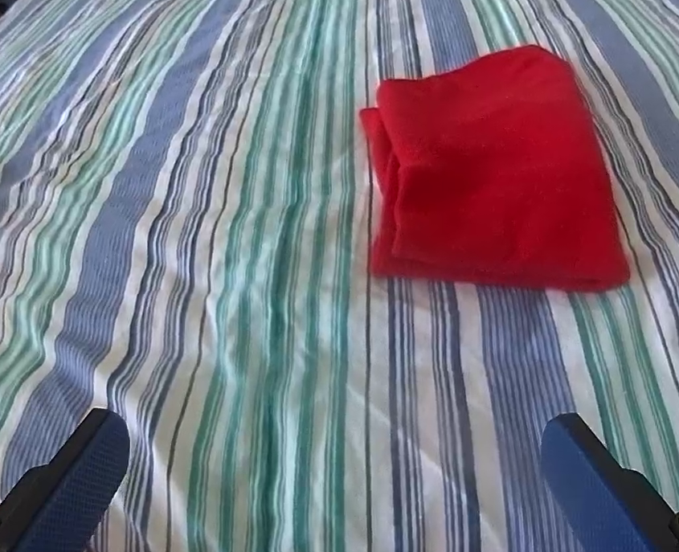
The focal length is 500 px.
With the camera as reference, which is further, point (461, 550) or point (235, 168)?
point (235, 168)

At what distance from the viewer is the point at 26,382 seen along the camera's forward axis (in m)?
0.31

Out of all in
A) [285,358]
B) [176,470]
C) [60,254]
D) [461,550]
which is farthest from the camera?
[60,254]

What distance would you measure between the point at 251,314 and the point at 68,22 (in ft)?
2.63

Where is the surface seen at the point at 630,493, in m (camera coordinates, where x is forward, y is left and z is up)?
(0.073, -0.053, -0.040)

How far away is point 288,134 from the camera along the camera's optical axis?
1.436 feet

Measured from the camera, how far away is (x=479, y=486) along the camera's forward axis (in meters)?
0.24

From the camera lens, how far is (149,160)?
0.45m

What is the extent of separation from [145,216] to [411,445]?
285mm

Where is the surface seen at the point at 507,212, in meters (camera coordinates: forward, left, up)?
(0.308, -0.109, 0.041)

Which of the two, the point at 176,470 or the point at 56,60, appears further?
the point at 56,60

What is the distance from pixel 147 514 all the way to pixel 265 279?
0.18 m

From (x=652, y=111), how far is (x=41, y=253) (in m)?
0.59

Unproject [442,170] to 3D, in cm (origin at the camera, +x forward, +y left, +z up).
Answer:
(32.3, -6.9, 7.0)

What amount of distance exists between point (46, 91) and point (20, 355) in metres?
0.44

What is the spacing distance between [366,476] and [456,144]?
23.3cm

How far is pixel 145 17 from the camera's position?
2.192ft

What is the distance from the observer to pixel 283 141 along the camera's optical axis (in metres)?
0.43

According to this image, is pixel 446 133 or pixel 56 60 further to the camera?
pixel 56 60

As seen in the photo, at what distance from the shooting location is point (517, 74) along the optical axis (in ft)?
1.30

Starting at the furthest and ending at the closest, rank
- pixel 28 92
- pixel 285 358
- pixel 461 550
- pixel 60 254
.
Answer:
pixel 28 92 > pixel 60 254 > pixel 285 358 > pixel 461 550

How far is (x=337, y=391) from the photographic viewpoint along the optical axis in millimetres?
287

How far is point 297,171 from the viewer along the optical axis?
1.340ft
